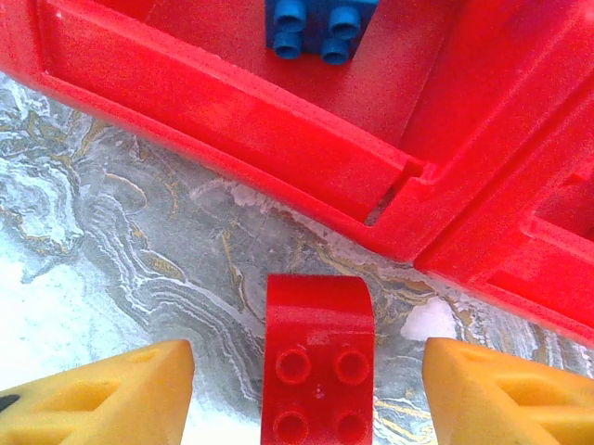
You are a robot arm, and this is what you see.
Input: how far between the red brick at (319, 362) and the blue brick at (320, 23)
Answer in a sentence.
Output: distance from the red brick at (319, 362) to the blue brick at (320, 23) is roughly 9.8 cm
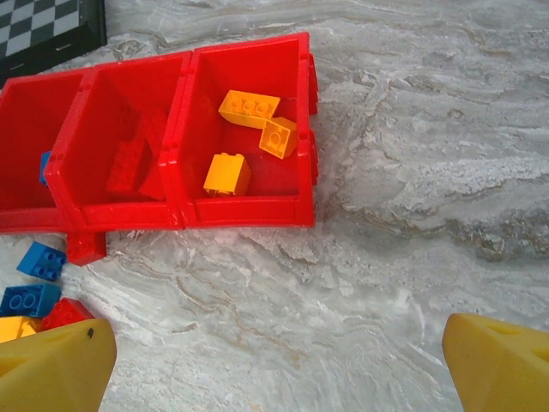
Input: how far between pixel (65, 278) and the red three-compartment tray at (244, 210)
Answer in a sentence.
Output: distance from pixel (65, 278) to the red three-compartment tray at (244, 210) is roughly 21.7 cm
